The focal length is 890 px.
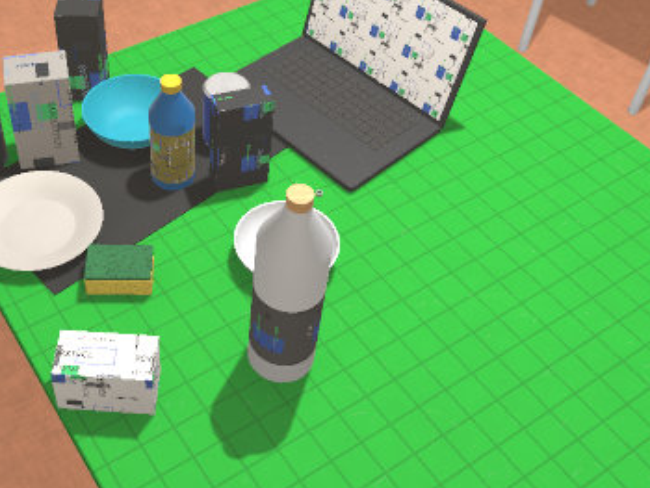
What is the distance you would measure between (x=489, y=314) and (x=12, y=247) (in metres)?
0.68

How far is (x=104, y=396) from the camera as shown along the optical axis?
1077 mm

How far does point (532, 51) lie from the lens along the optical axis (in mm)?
2792

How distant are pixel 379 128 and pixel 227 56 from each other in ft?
1.06

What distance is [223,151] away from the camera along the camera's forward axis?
1.29m

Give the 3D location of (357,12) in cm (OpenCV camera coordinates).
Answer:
(5.5, -40.0, 151.4)

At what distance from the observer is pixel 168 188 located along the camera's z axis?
4.426 ft

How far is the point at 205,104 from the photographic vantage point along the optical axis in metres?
1.36

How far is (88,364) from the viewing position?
3.454ft

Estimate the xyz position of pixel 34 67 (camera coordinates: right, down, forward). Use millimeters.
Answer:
(-425, -258, 1244)

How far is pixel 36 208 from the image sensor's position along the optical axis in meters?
1.29

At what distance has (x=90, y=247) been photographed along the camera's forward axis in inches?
47.79

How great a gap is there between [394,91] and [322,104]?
0.13 meters

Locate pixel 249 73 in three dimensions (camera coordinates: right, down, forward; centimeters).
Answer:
(-13.2, -30.1, 153.3)

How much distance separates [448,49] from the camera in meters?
1.42
